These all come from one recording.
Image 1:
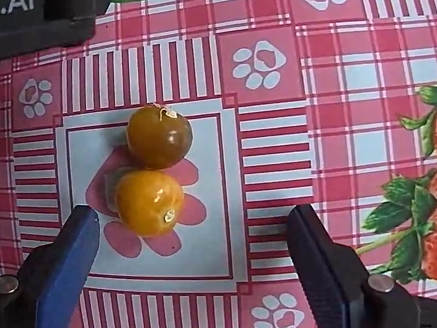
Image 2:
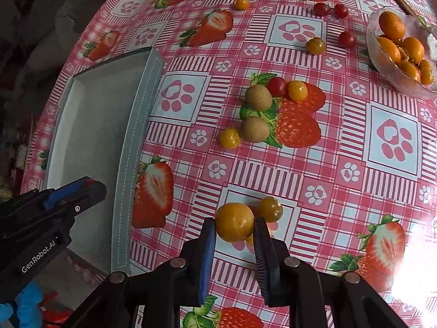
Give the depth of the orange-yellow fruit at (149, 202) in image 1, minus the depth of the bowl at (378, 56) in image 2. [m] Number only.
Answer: -0.025
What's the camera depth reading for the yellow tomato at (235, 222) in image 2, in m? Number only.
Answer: 0.112
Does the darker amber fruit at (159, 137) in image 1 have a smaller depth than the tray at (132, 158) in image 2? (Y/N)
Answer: Y
